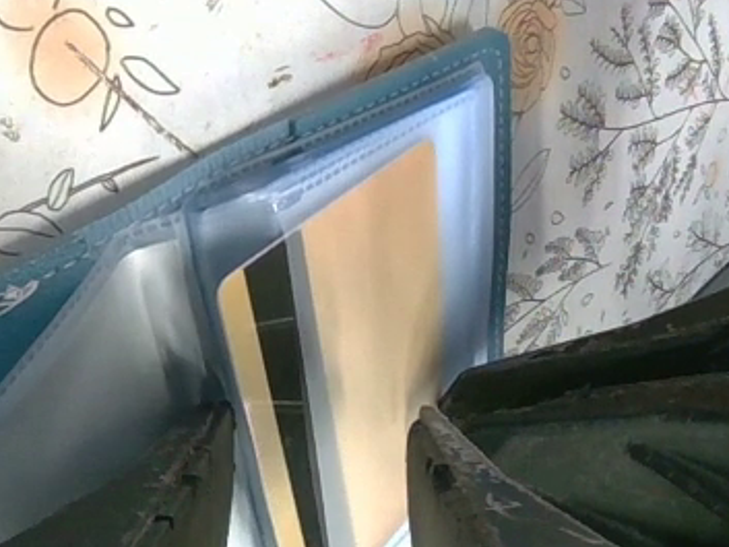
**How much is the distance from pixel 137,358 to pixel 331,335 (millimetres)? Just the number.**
36

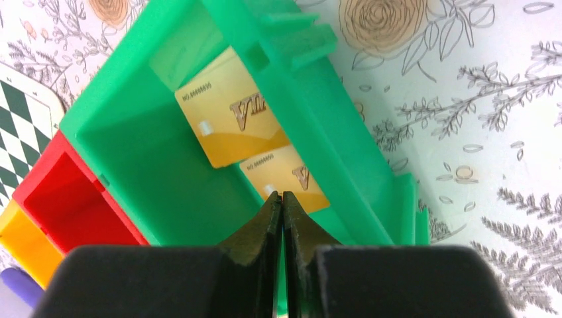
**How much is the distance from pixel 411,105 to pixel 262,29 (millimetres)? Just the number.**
96

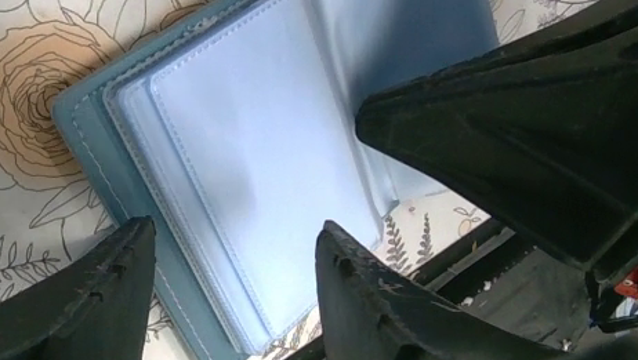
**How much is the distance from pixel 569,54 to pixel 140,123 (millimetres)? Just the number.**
115

